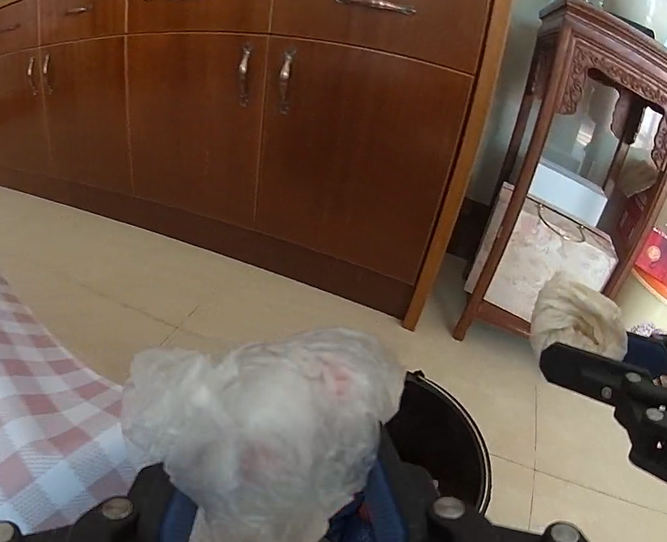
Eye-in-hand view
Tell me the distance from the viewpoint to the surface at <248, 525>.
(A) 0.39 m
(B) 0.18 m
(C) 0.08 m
C
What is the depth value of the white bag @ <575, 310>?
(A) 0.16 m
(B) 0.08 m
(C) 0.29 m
A
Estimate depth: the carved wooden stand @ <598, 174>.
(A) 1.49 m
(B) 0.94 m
B
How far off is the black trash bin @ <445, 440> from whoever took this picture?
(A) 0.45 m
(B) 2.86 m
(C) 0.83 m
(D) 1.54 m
A
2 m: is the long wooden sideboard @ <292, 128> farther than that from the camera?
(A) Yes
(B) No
B
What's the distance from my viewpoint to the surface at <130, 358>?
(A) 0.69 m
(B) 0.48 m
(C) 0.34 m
A
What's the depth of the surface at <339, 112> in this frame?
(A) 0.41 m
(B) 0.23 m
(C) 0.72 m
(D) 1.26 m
C
